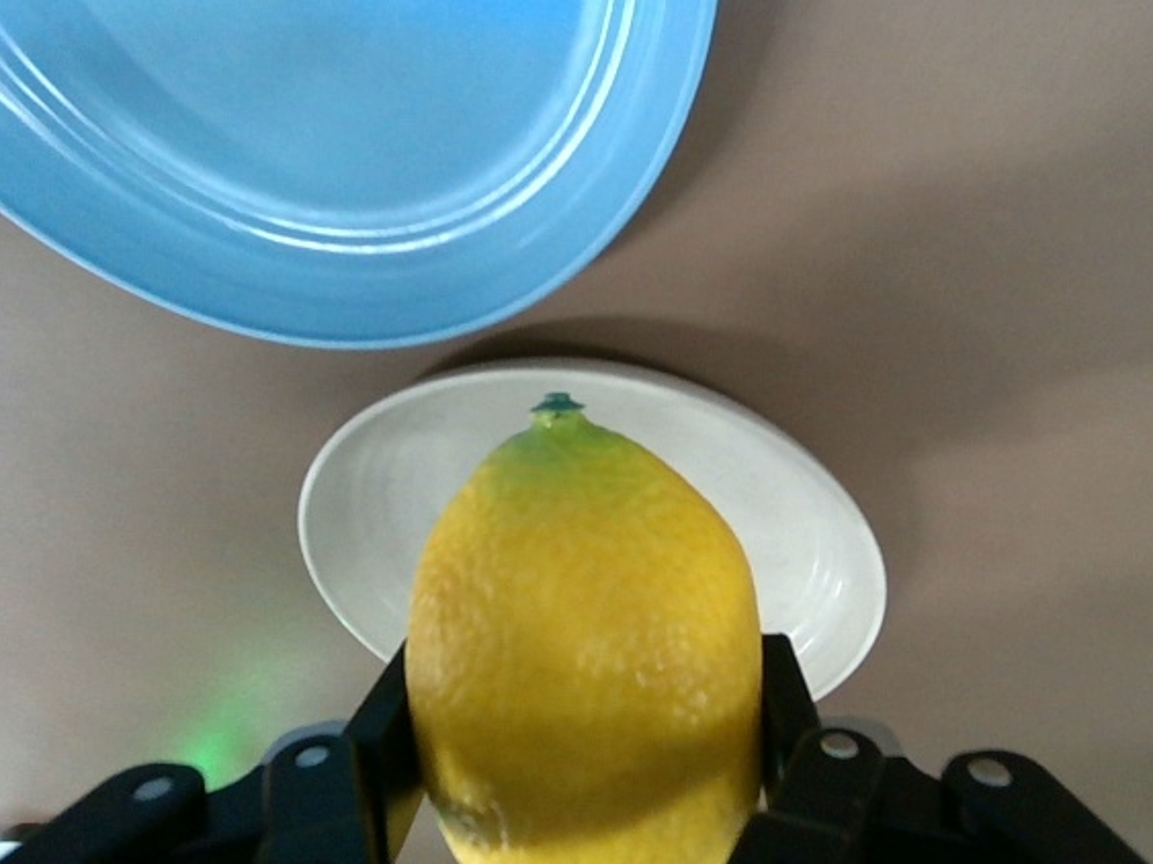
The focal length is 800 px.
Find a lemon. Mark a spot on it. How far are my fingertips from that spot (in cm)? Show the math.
Where the fingertips would meet: pixel (597, 664), depth ≈ 16.4 cm
Lemon: pixel (584, 639), depth ≈ 10.7 cm
Ahead = object depth - fingertip depth = 10.7 - 16.4 = -5.7 cm
Right of the fingertips ≈ 0.2 cm
Down from the fingertips ≈ -2.4 cm
Distance = √(ahead² + right² + down²) = √((-5.7)² + 0.2² + (-2.4)²) = 6.2 cm
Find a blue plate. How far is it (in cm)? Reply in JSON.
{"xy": [320, 115], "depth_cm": 18.3}
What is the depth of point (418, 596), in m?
0.121
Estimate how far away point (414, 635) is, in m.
0.120
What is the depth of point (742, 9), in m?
0.169
